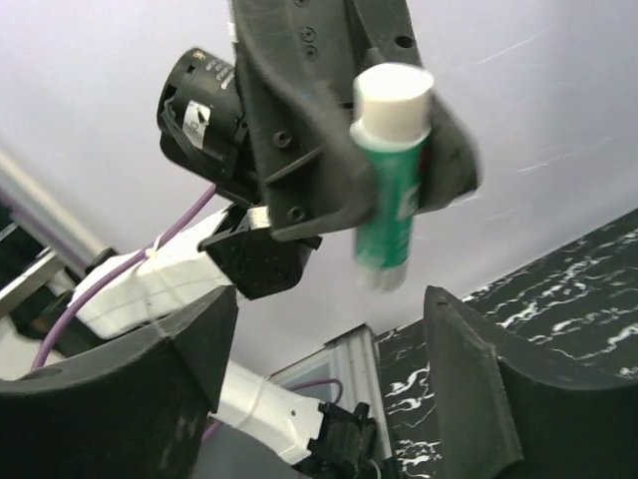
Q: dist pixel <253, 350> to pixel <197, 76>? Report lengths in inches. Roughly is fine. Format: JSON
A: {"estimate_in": 27}
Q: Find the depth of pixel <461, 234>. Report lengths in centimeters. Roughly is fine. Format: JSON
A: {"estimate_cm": 74}
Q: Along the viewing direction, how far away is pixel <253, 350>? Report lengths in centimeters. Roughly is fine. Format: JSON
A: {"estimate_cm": 86}
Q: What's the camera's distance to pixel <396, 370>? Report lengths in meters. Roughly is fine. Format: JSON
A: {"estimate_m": 0.70}
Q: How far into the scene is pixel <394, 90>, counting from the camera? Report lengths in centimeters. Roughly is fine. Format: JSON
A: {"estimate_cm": 11}
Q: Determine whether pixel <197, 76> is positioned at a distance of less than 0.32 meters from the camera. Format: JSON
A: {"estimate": true}
